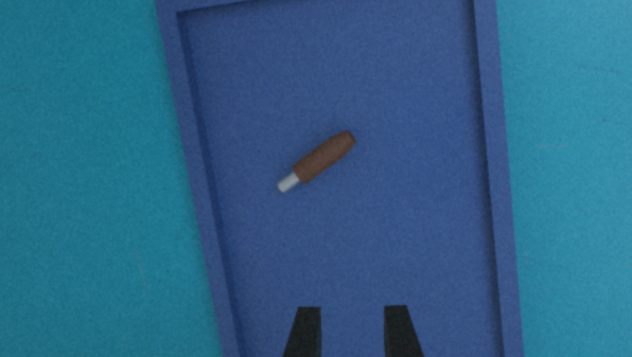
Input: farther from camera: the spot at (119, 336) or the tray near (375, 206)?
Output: The spot at (119, 336)
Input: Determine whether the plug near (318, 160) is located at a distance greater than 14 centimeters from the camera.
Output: Yes
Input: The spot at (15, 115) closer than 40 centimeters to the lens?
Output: Yes
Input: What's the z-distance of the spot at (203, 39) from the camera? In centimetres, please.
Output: About 26.4 centimeters
